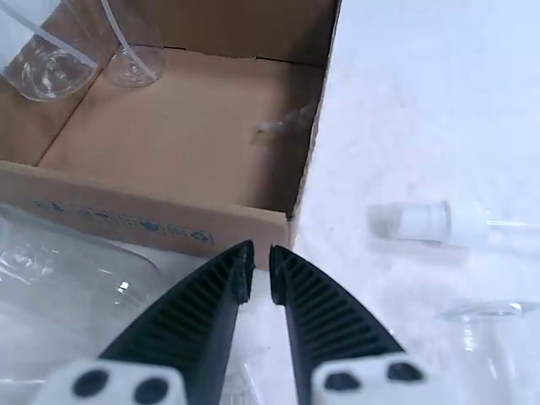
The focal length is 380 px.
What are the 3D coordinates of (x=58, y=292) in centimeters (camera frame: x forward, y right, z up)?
(17.1, -9.9, -4.0)

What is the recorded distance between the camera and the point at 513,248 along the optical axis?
0.599ft

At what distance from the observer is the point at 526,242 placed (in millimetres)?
184

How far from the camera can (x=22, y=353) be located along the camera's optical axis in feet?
0.522

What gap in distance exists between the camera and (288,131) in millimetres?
219

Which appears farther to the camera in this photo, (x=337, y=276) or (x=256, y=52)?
(x=256, y=52)

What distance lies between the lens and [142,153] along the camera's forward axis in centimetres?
21.3

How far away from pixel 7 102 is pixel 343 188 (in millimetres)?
171

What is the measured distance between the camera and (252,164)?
20.7 cm

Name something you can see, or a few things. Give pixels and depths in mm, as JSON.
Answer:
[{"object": "cardboard box", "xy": [169, 212], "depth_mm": 143}]

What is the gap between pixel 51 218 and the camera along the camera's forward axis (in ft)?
0.584

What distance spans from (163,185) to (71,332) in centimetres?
8.0

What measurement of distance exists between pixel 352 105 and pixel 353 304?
0.513 ft

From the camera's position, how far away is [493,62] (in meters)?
0.248

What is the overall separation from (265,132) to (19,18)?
204 mm

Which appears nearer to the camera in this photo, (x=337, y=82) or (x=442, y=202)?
(x=442, y=202)

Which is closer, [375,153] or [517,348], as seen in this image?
[517,348]

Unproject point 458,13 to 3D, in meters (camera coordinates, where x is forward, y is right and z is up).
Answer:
(0.274, 0.129, 0.136)
